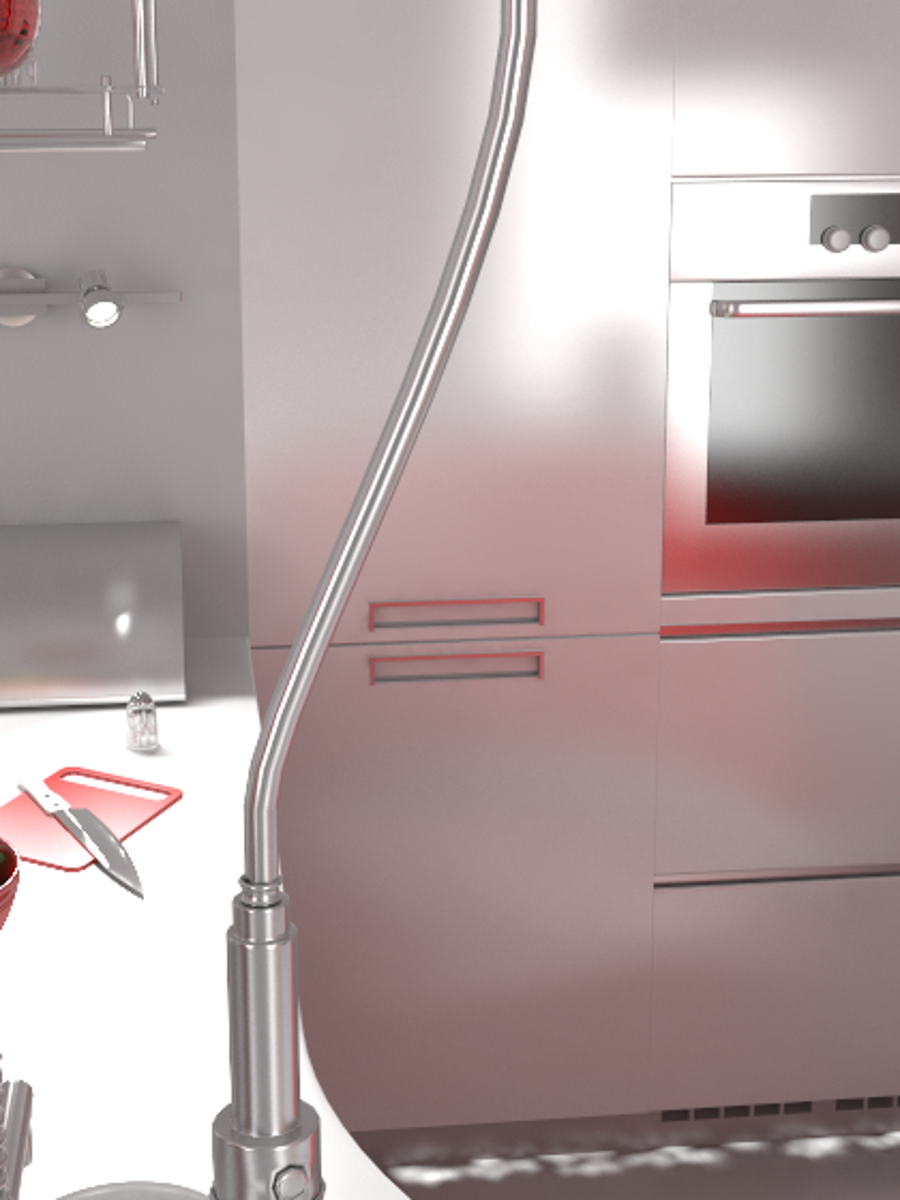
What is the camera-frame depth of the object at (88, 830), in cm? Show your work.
Edge pixels: (19, 777), (142, 896)
True size across the line of sight ≈ 17.7 cm
Size in the image = √((142 - 19)² + (896 - 777)²) = 171 px
Focal length ≈ 1900 px
Depth = focal length · true size / size in the image = 1900 · 17.7 / 171 = 196.7 cm
